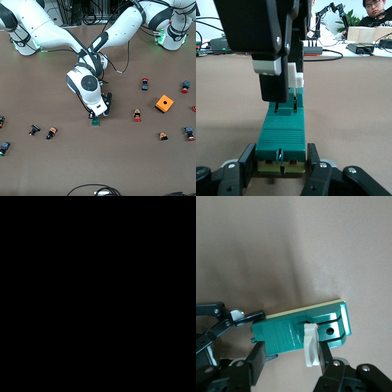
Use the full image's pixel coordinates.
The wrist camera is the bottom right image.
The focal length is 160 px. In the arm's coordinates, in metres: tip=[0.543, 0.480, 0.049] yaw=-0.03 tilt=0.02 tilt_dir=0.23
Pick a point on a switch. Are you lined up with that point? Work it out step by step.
Switch: pixel (280, 333)
Where the gripper would land: (291, 341)
Error right in the image ≈ -0.013 m
Error up in the image ≈ 0.011 m
Image right, in the arm's axes = (cos(yaw), sin(yaw)) = (cos(-0.03), sin(-0.03)) = (1.000, -0.030)
Image up, in the arm's axes = (-sin(yaw), cos(yaw)) = (0.030, 1.000)
Move = error right * image right + error up * image up = -0.013 * (1.000, -0.030) + 0.011 * (0.030, 1.000) = (-0.013, 0.011) m
Target = tip + move = (0.543, 0.480) + (-0.013, 0.011) = (0.530, 0.491) m
Length of the move = sqrt((-0.013)^2 + 0.011^2) = 0.017 m
Lined up (within 0.02 m)? 0.017 < 0.02, so yes
